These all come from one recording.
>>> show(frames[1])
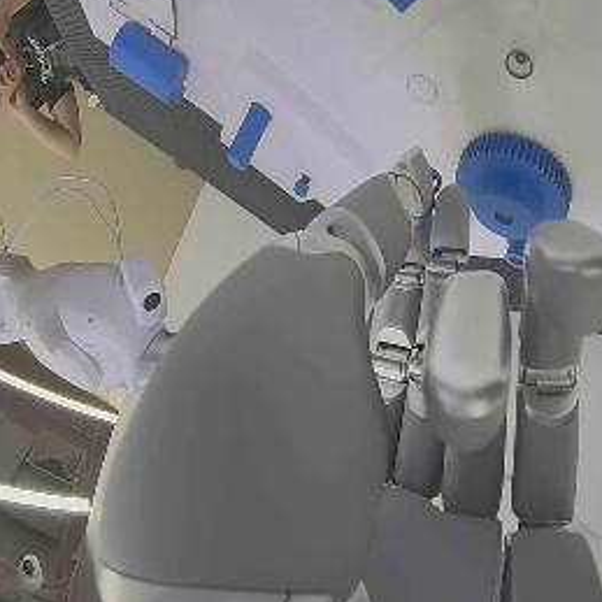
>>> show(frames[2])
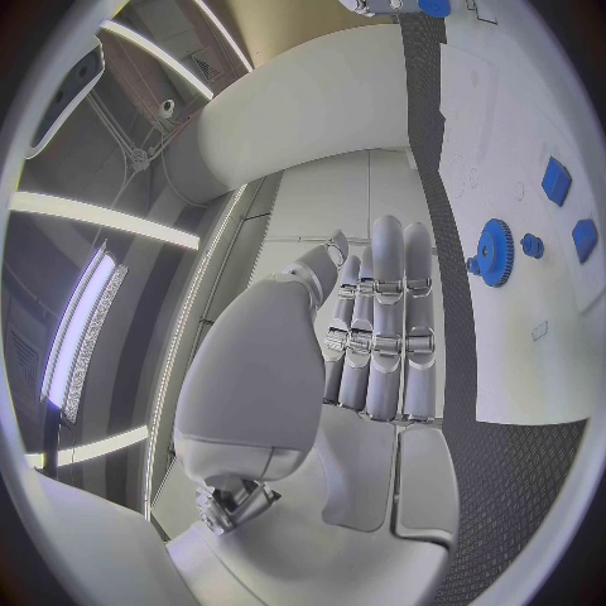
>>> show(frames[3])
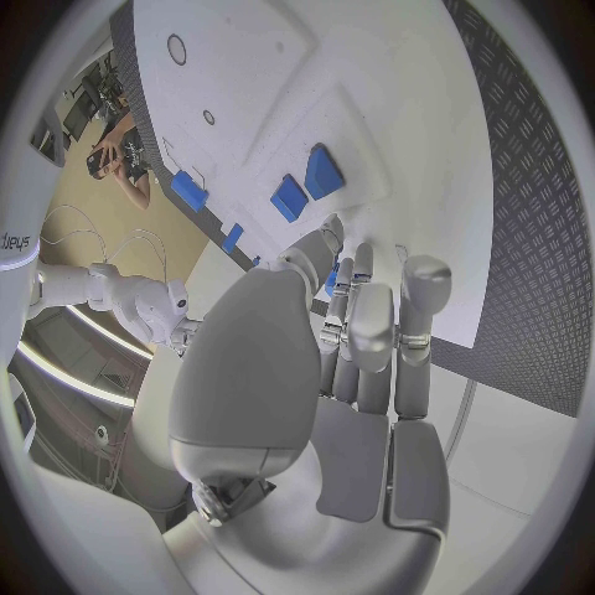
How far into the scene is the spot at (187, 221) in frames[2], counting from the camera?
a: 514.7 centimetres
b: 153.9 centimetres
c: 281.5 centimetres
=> b: 153.9 centimetres
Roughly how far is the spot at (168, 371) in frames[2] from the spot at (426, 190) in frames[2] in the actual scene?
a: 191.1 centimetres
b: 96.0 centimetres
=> a: 191.1 centimetres
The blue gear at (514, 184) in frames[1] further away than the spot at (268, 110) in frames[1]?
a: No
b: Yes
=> a: No
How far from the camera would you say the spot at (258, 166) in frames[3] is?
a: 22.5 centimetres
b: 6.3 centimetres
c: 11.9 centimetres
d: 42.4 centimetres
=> c: 11.9 centimetres
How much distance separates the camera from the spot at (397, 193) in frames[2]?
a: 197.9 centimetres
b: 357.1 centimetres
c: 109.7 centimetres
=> c: 109.7 centimetres
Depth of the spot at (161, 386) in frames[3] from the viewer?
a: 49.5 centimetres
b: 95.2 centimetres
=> b: 95.2 centimetres
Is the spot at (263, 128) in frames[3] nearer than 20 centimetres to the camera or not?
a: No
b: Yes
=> b: Yes
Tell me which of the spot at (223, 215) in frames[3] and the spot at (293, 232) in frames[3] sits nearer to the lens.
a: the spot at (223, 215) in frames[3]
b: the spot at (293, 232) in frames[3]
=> b: the spot at (293, 232) in frames[3]
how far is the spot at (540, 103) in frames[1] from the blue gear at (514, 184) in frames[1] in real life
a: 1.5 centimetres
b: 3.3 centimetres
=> b: 3.3 centimetres
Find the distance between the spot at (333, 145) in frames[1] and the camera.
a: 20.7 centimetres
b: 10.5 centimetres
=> a: 20.7 centimetres
